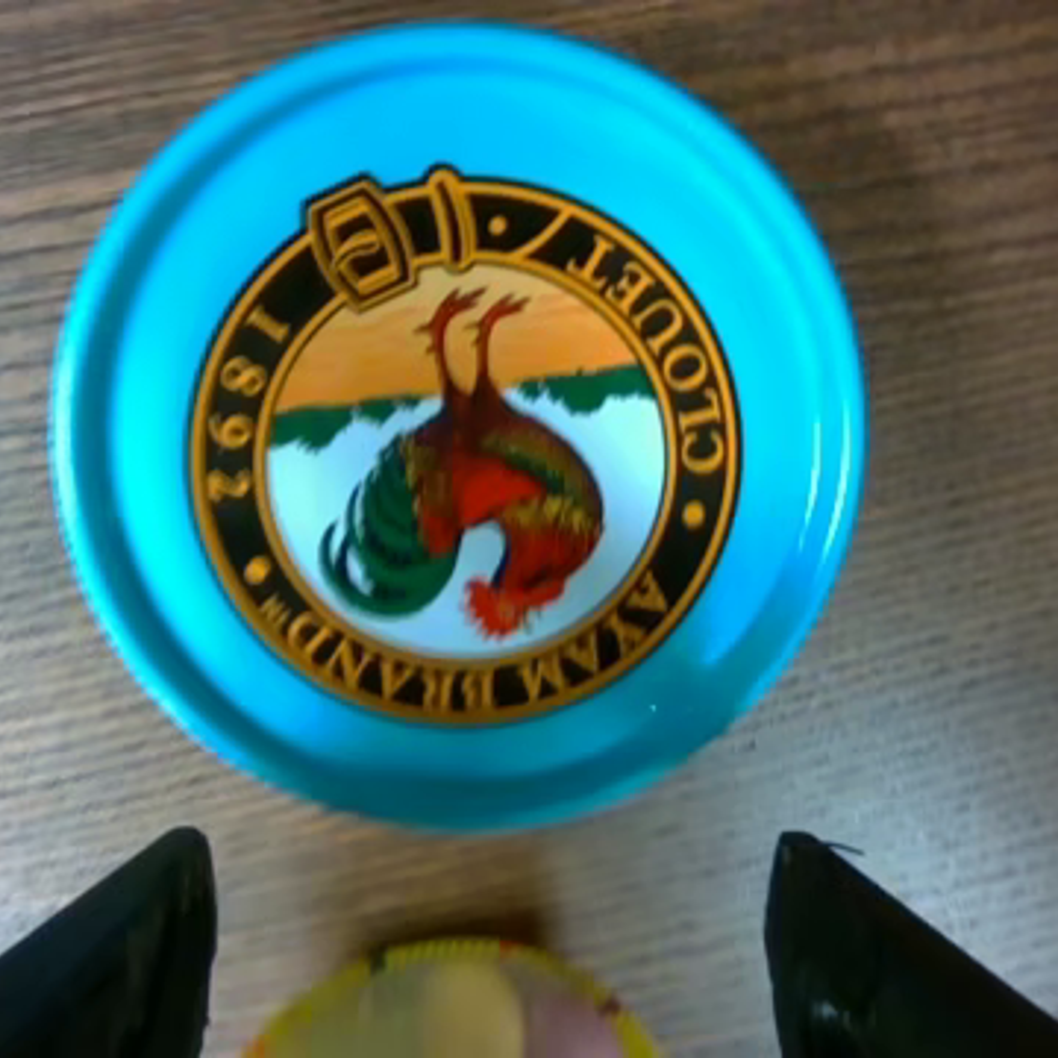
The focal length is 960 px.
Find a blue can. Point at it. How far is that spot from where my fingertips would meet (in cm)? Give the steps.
Where the fingertips would meet: at (488, 876), depth ≈ 9.5 cm
Blue can: at (456, 409), depth ≈ 8.4 cm
Forward = object depth - fingertip depth = 8.4 - 9.5 = -1.1 cm
Right of the fingertips ≈ -0.3 cm
Down from the fingertips ≈ -4.5 cm
Distance = √(forward² + right² + down²) = √((-1.1)² + (-0.3)² + (-4.5)²) = 4.6 cm
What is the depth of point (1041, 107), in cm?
11.3
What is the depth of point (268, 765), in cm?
9.0
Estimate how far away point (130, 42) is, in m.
0.105
